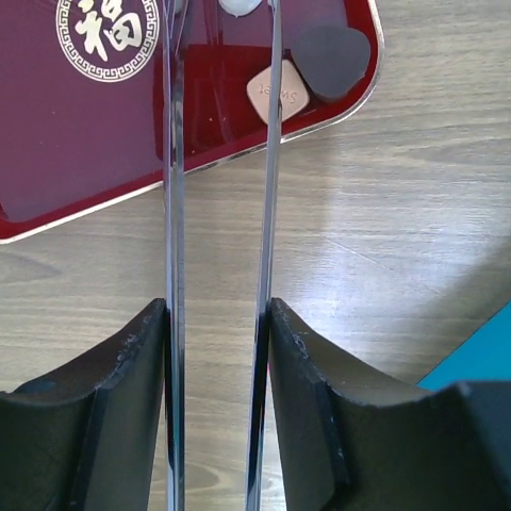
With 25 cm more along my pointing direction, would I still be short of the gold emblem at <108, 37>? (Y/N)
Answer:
N
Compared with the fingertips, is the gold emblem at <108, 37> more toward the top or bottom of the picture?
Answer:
top
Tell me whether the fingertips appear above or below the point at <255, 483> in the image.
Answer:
above
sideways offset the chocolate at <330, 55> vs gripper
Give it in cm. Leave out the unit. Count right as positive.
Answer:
5.0
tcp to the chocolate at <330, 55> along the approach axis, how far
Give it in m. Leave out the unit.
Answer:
0.101
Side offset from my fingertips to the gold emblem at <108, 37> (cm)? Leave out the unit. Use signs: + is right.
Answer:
-5.6
